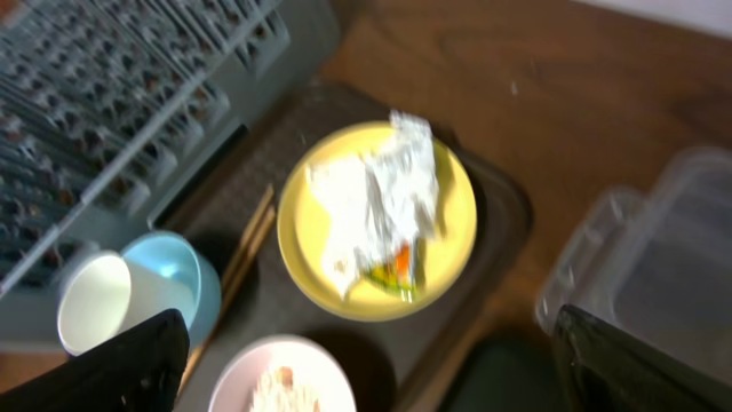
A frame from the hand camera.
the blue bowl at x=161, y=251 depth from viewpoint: 35.9 cm.
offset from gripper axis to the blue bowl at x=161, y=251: Left 19.7 cm / down 11.9 cm.
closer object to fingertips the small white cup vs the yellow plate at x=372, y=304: The yellow plate.
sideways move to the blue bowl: Left 19.7 cm.
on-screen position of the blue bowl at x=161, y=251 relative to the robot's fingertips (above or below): Above.
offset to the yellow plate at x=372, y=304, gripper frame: Right 0.7 cm / down 14.4 cm / forward 18.8 cm.
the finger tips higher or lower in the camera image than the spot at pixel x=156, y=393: Higher.
